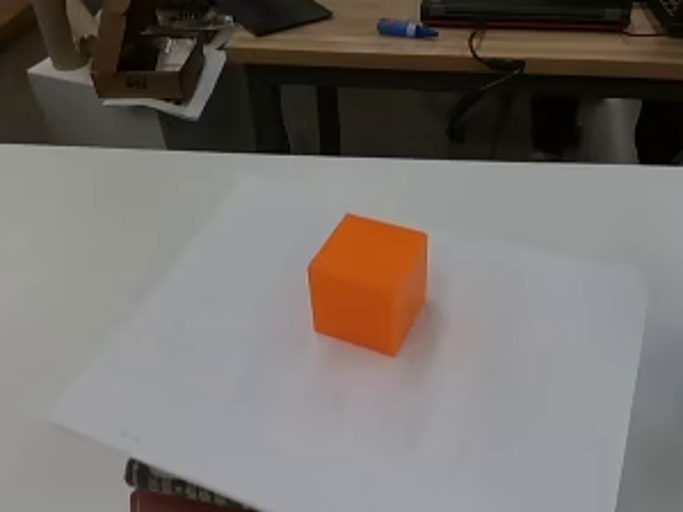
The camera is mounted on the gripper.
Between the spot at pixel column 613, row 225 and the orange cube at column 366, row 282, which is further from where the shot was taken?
the spot at pixel column 613, row 225
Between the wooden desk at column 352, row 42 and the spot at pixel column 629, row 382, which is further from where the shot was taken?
the wooden desk at column 352, row 42
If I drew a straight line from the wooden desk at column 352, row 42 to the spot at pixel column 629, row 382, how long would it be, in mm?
1014mm
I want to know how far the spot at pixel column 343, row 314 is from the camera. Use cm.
37.1cm
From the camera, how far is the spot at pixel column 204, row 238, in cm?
45.3cm
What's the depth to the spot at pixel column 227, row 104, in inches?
70.8in
